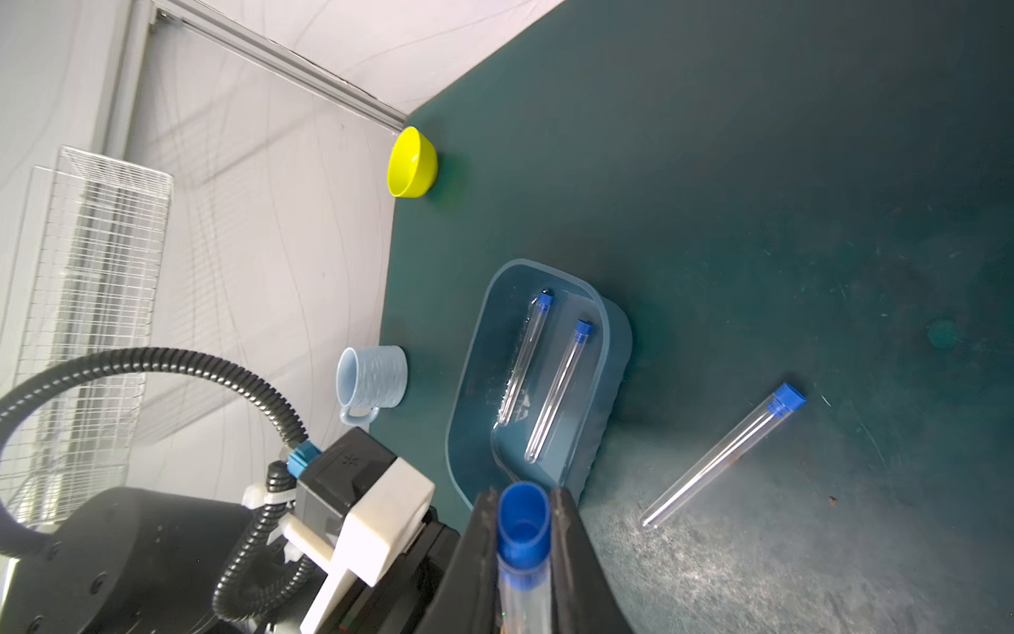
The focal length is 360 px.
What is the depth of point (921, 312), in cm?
20.9
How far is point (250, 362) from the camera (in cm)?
59.9
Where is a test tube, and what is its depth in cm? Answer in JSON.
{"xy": [787, 399], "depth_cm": 24.3}
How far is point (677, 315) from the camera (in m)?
0.308
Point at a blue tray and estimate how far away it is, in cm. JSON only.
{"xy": [487, 463], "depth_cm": 41.7}
